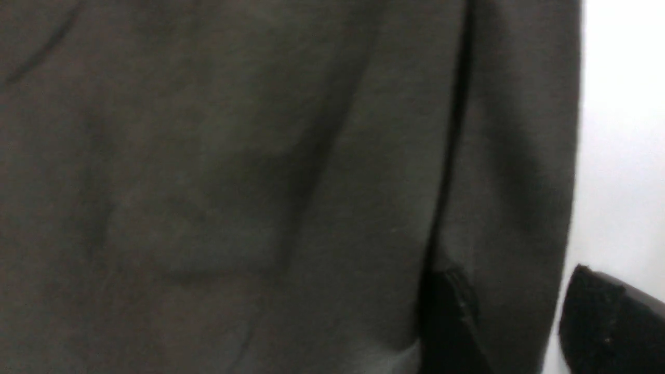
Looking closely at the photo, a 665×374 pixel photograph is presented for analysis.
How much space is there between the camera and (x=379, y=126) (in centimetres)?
11.0

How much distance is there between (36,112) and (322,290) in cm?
8.6

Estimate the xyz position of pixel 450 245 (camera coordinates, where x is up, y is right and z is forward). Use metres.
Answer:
(-0.013, 0.028, 0.113)

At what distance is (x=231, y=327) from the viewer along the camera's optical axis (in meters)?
0.126

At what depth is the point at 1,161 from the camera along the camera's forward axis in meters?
0.122

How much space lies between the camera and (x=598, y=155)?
108 mm

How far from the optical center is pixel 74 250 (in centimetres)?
12.6

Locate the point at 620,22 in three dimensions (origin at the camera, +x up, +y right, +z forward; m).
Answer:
(0.037, 0.062, 0.102)

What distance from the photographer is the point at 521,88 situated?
0.341 feet

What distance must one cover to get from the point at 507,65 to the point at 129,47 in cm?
8.8

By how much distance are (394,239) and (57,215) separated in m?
0.088

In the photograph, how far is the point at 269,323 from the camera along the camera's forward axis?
0.124 m

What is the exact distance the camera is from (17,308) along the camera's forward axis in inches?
5.14

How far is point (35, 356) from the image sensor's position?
135mm

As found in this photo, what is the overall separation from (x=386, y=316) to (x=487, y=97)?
0.057m

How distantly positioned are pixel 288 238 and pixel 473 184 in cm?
4.7

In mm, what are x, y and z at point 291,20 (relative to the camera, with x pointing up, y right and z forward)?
(40, -10, 108)

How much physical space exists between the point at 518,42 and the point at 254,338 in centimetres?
9.8
